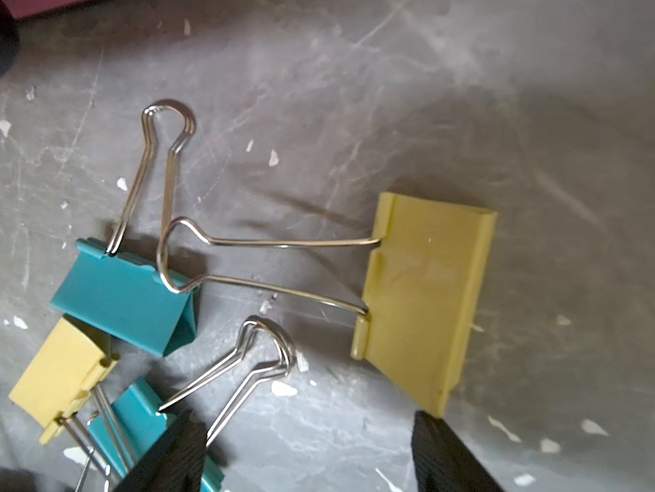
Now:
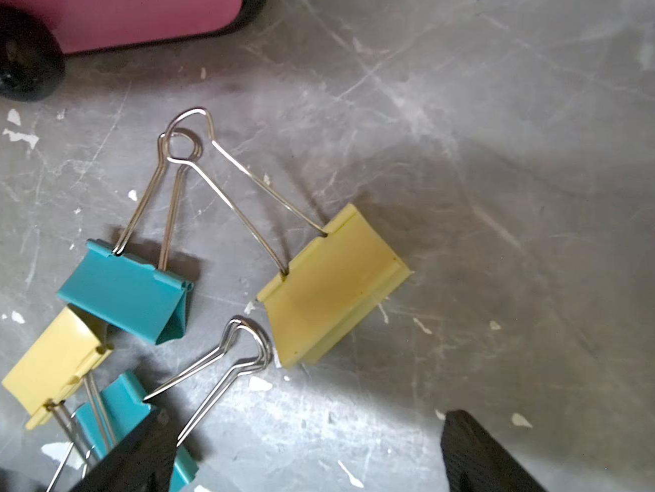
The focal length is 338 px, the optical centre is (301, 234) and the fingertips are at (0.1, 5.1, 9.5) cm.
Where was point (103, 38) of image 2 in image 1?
out of view
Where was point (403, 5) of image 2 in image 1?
out of view
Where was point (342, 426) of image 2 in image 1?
[378, 433]
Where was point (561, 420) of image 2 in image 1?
[645, 427]
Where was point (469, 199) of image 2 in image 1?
[533, 166]
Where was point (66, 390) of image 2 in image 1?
[75, 404]
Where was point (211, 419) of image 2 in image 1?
[234, 425]
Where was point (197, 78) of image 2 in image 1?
[180, 34]
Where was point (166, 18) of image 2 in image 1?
out of view
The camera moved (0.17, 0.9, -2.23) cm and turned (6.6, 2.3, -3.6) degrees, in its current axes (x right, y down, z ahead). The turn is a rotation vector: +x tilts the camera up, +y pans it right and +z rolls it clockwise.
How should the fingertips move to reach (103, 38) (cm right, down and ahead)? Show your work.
Same point in image 1: out of view, so can't triangulate
Estimated depth ≈ 13.8 cm
Right of the camera ≈ -8.1 cm
Down from the camera ≈ -7.5 cm
Offset = (right, down, depth) - fingertips = (-8.1, -7.5, 13.8) - (0.1, 5.1, 9.5) = (-8.2, -12.6, 4.3) cm
If I closed now, would that point be between the fingertips? no
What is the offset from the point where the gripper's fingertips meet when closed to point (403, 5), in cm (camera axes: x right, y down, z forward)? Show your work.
Same point in image 1: out of view, so can't triangulate
Estimated depth ≈ 12.5 cm
Right of the camera ≈ 3.8 cm
Down from the camera ≈ -7.9 cm
Offset = (right, down, depth) - fingertips = (3.8, -7.9, 12.5) - (0.1, 5.1, 9.5) = (3.7, -13.0, 3.0) cm
If I closed now, would that point be between the fingertips? no
